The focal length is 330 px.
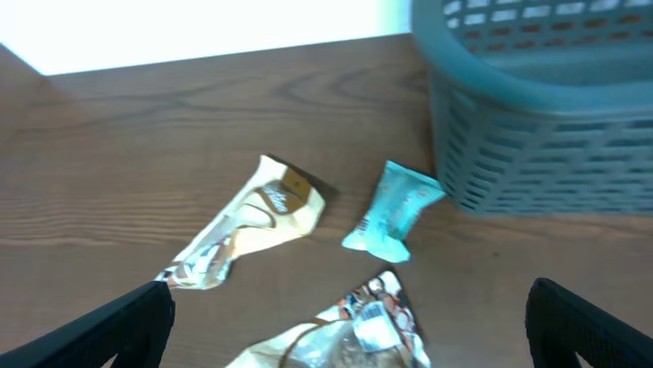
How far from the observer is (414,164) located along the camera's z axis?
0.446 metres

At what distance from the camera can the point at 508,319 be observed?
1.154 feet

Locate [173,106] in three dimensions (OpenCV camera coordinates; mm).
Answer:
(-266, -133, 565)

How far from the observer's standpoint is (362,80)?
1.708 ft

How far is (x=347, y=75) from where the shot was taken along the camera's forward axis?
20.86 inches

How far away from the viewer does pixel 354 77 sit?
0.525 metres

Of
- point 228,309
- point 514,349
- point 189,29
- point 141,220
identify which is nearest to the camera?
point 514,349

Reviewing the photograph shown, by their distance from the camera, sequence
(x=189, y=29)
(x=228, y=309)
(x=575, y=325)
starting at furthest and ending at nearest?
(x=189, y=29)
(x=228, y=309)
(x=575, y=325)

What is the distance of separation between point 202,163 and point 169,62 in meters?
0.246

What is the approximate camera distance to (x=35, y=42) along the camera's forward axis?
1.960ft

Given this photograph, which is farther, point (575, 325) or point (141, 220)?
point (141, 220)

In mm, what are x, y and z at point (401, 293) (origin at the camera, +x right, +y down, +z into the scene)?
(80, 120, 364)

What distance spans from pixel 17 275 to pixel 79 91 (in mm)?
344

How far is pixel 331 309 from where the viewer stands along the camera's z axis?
38.5cm

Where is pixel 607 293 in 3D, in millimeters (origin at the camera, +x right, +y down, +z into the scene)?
(294, 115, 346)

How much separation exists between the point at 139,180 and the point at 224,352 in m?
0.295

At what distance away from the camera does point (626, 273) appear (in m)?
0.351

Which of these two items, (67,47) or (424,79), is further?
(67,47)

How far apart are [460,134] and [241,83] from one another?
423mm

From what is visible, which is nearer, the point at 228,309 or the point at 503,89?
the point at 503,89

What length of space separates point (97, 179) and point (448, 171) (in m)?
0.530

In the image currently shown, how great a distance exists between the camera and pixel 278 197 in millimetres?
414

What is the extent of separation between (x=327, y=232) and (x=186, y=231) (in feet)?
0.656
